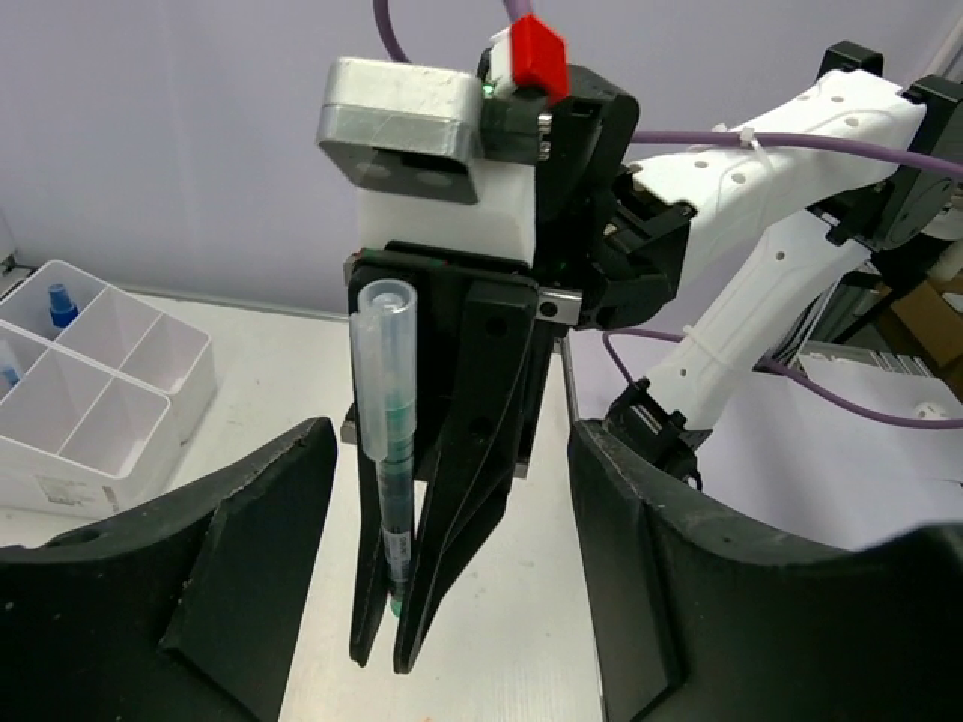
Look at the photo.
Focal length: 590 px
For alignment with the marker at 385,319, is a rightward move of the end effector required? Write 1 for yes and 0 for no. 0
